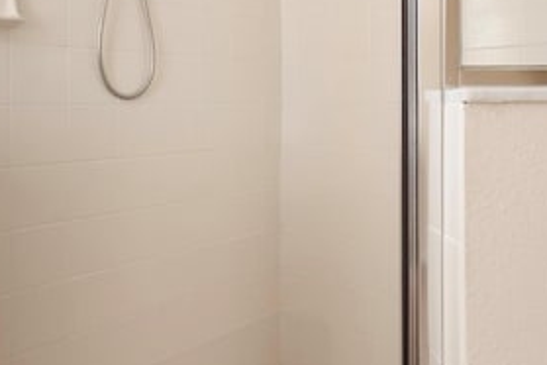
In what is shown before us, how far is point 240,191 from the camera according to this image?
165cm

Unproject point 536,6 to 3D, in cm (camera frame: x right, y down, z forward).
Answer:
(45, -31, 92)

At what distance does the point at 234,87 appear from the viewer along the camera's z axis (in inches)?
62.3

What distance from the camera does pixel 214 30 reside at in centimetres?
149

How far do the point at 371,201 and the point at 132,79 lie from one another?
75 centimetres

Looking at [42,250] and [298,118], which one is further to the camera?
[298,118]

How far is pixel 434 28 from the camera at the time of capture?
1.97ft

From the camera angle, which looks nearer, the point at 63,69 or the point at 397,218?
the point at 63,69

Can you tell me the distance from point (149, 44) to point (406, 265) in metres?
0.93

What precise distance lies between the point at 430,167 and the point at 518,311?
0.55ft

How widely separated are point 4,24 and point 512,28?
3.12ft

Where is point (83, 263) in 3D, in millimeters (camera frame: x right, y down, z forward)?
(-452, 184, 1260)

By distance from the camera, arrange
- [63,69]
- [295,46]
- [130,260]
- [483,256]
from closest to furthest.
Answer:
[483,256] < [63,69] < [130,260] < [295,46]

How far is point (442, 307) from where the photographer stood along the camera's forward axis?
2.09 feet

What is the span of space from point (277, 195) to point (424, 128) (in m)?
1.17

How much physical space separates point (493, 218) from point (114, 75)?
97 cm

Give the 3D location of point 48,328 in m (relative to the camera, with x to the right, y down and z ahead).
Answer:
(-0.51, 0.32, 1.21)

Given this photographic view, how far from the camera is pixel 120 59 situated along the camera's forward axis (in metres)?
1.27

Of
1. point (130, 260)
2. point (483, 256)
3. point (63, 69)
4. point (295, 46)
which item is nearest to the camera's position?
point (483, 256)

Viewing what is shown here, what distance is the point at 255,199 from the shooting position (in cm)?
171

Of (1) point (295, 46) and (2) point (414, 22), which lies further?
(1) point (295, 46)

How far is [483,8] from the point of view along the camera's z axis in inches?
26.5

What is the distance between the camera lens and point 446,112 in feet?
1.99
